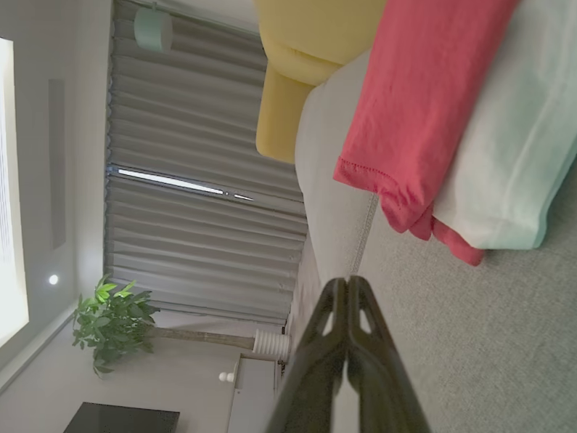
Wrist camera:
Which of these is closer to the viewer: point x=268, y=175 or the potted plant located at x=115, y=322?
The closer one is the potted plant located at x=115, y=322.
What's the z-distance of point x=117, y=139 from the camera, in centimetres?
The depth is 369.3 centimetres.
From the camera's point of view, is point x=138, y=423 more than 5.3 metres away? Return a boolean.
false
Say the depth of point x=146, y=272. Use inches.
Approximately 159.8 inches.
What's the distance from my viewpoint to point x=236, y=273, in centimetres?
The camera is 406.1 centimetres from point x=236, y=273.
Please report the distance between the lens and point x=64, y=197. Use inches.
143.9 inches or so.
